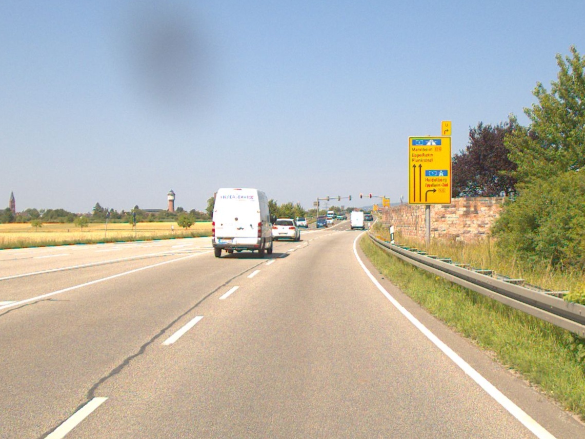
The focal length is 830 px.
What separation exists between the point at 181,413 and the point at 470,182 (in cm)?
4160

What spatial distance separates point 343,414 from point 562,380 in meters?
2.21

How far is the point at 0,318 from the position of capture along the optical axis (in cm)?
1273

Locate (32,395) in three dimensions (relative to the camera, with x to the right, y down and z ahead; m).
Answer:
(-2.25, 1.46, 7.25)

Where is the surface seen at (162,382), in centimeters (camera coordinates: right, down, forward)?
(-124, 148, 791)

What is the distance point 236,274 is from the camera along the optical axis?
76.9 ft

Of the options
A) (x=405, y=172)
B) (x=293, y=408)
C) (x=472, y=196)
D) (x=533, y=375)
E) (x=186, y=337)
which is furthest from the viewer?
(x=472, y=196)

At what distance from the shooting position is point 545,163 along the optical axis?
28237mm

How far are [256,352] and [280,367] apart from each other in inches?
44.2

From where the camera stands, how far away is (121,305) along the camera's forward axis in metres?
14.8

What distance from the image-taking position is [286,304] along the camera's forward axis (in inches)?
604

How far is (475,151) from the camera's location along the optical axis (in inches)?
1804

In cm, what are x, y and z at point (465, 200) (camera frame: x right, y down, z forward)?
(847, -87, 4026)

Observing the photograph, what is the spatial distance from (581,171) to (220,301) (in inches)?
589

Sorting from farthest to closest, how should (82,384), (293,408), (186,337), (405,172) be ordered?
(405,172), (186,337), (82,384), (293,408)

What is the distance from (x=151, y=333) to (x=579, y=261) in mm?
13116

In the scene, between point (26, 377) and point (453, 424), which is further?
point (26, 377)

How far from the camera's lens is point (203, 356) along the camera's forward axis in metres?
9.42

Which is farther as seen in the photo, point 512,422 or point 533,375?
point 533,375

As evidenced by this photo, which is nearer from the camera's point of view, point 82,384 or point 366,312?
point 82,384

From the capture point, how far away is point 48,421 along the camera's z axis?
638 cm

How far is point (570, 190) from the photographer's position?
22720 mm

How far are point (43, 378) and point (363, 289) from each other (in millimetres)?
11320
